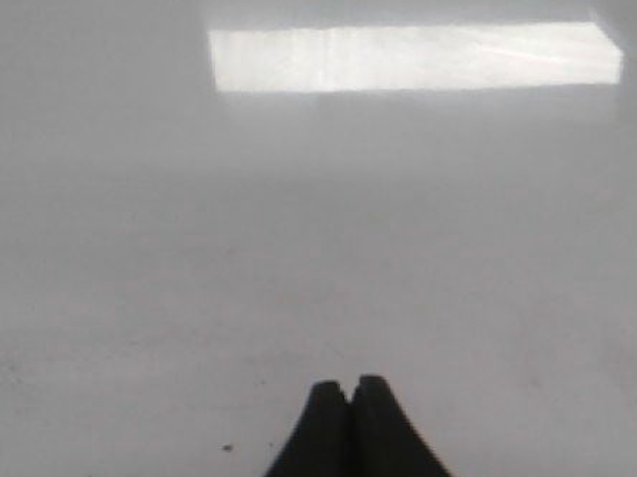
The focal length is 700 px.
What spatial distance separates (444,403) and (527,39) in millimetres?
91

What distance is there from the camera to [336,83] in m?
0.17

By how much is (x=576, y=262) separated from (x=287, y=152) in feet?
0.24

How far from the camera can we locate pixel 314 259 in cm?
16.7

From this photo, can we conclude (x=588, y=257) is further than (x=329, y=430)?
Yes

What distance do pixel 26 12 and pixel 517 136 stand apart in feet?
0.41

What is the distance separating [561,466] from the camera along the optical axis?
0.15 m

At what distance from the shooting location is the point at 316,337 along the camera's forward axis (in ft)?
0.54

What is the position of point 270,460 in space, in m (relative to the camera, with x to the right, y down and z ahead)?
(-0.011, 0.049, 0.156)

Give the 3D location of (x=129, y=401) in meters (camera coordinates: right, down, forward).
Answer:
(-0.043, 0.037, 0.163)

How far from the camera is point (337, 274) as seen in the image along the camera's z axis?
0.544 feet

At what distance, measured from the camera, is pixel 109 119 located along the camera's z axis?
0.18m

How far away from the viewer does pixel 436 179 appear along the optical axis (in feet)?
0.55

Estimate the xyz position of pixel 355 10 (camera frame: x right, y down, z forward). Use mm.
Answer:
(9, -57, 177)

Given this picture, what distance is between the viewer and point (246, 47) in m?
0.18

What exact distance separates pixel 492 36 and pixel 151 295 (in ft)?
0.34

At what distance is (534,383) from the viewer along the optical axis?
15.8 cm

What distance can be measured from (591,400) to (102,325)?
0.11 metres

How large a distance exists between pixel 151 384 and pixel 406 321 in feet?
0.20

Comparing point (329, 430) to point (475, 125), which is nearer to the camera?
point (329, 430)

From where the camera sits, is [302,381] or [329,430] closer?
[329,430]
